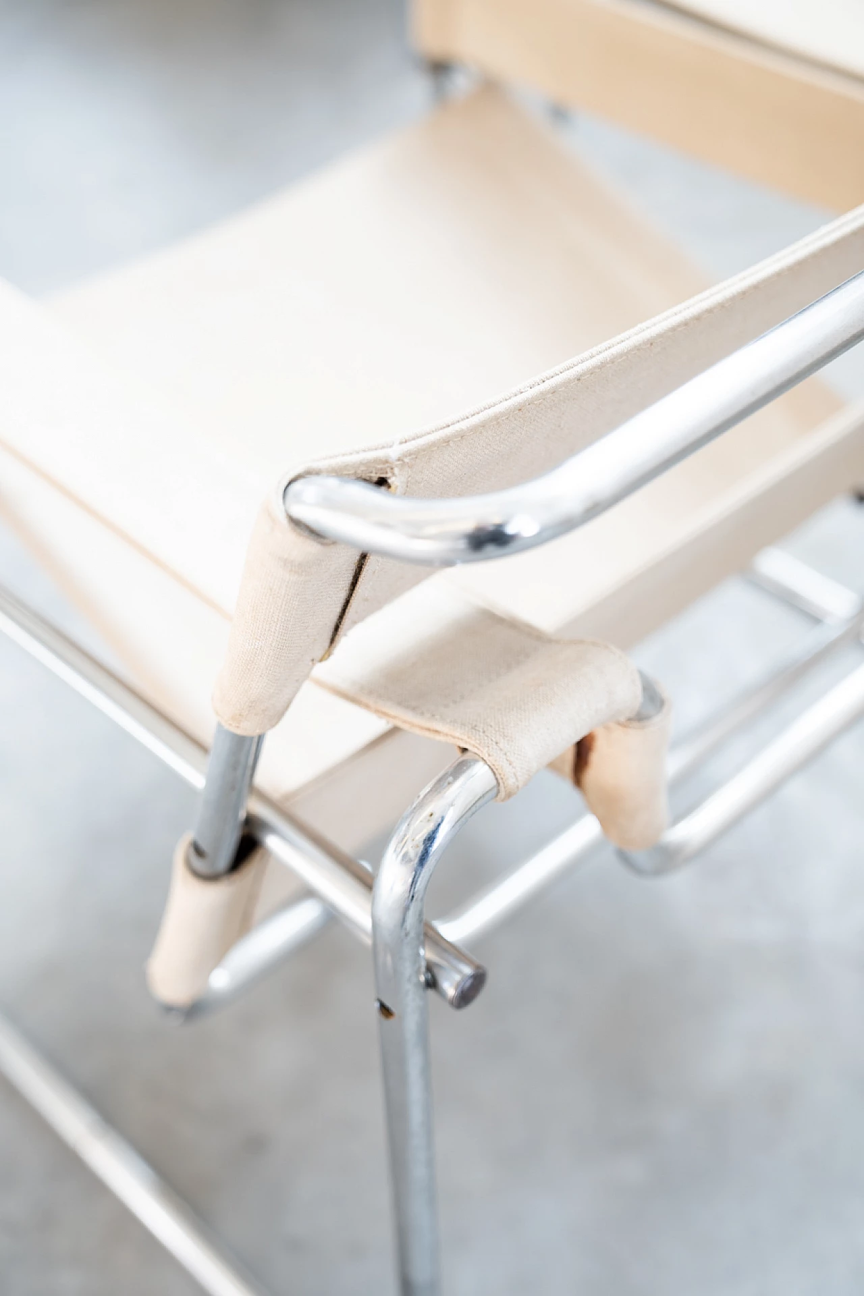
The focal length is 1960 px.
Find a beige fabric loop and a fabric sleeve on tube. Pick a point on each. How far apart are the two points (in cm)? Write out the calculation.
Beige fabric loop: pixel (480, 680), depth ≈ 90.5 cm
Fabric sleeve on tube: pixel (280, 619), depth ≈ 79.3 cm
Offset in the image plane ≈ 8.8 cm
Depth offset = 90.5 - 79.3 = 11.2 cm
Straight-line distance = sqrt(offset in the image plane^2 + depth offset^2) = sqrt(8.8^2 + 11.2^2) = 14.2 cm
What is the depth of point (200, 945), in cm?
103.7
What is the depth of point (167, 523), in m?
0.96
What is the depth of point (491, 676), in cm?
91.1
